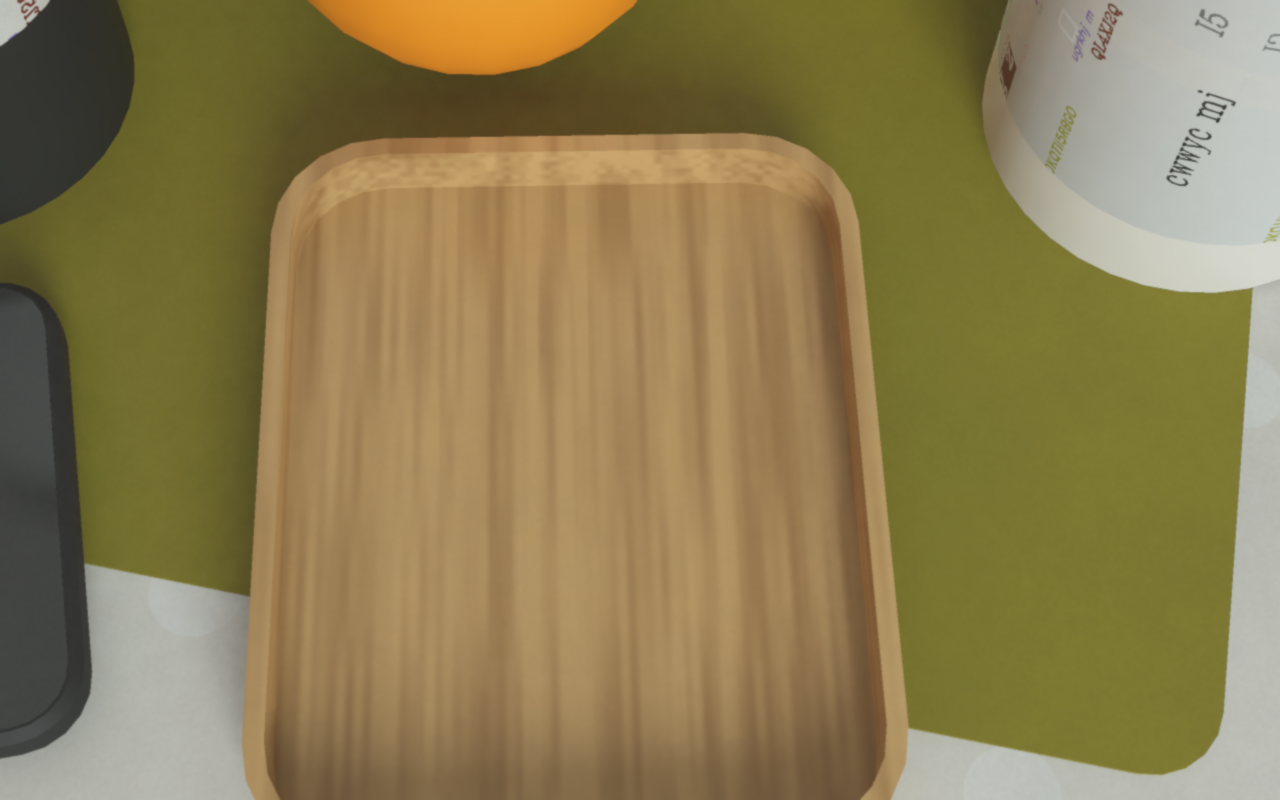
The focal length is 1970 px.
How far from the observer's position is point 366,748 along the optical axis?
28.2cm

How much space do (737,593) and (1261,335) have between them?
0.099m

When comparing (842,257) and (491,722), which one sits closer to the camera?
(491,722)

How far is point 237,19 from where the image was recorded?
0.343 m

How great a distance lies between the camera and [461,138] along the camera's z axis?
318 mm

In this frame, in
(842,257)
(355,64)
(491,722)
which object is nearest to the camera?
(491,722)

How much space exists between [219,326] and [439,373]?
37mm

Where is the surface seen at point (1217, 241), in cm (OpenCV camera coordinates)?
(9.1, -2.5, 30.9)

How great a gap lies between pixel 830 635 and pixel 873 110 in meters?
0.097

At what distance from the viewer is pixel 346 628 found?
29.0cm

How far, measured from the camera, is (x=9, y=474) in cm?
29.4

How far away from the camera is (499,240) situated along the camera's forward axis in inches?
12.63

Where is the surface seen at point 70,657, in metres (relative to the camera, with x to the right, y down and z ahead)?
(-0.082, 0.037, 0.282)

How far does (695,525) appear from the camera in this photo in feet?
0.981

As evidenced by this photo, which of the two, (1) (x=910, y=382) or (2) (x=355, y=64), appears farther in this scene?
(2) (x=355, y=64)

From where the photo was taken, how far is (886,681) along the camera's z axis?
10.95 inches

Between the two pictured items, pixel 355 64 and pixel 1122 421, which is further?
pixel 355 64

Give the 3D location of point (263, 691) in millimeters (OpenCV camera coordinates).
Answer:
(-53, 41, 275)

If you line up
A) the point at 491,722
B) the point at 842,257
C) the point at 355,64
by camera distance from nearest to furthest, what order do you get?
the point at 491,722, the point at 842,257, the point at 355,64

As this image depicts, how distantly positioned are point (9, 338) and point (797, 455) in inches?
4.86

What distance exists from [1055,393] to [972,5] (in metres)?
0.077

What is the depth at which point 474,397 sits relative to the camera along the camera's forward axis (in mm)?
308

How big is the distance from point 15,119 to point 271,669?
96mm
